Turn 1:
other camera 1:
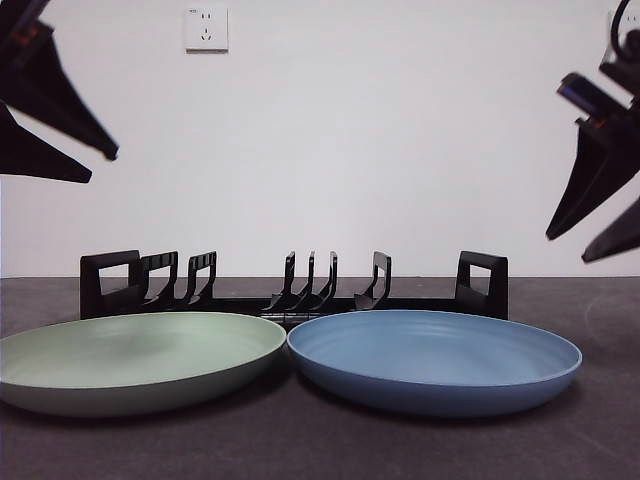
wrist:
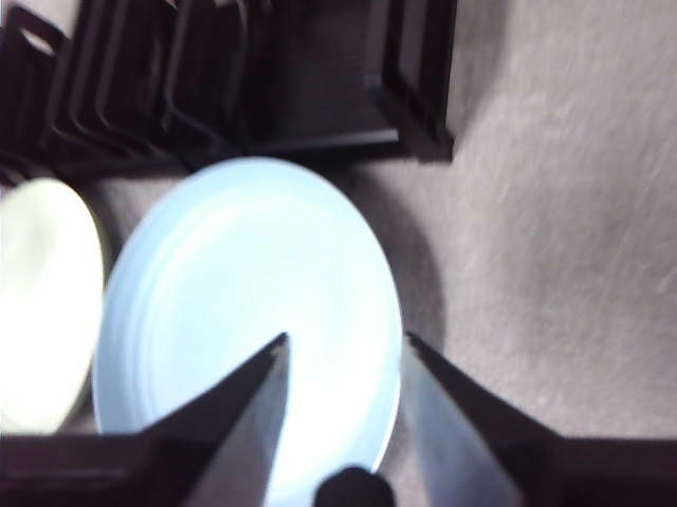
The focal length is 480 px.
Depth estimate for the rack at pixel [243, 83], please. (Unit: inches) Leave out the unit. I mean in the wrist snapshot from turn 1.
10.9
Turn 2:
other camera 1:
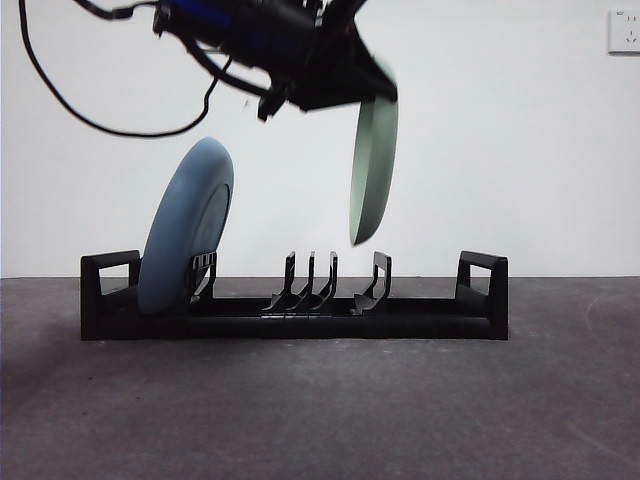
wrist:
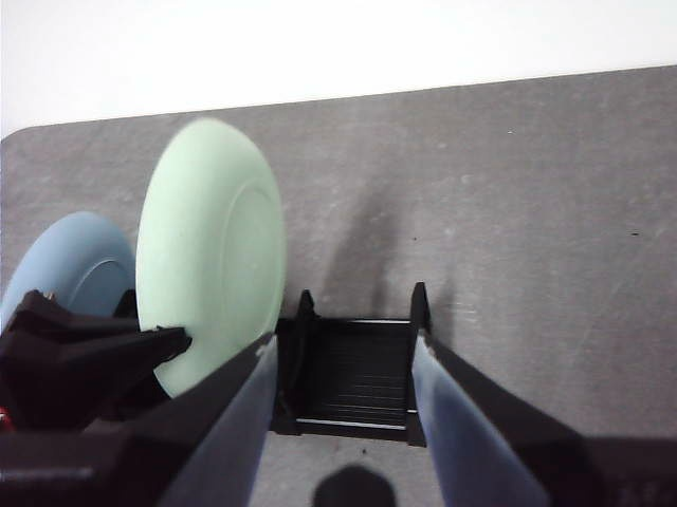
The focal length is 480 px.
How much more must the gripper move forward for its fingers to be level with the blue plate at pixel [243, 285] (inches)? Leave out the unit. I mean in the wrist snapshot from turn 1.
5.9
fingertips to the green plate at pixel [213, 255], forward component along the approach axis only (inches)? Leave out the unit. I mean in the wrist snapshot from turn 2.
6.8
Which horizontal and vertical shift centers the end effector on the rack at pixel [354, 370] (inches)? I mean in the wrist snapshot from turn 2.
right 0.3, down 8.0
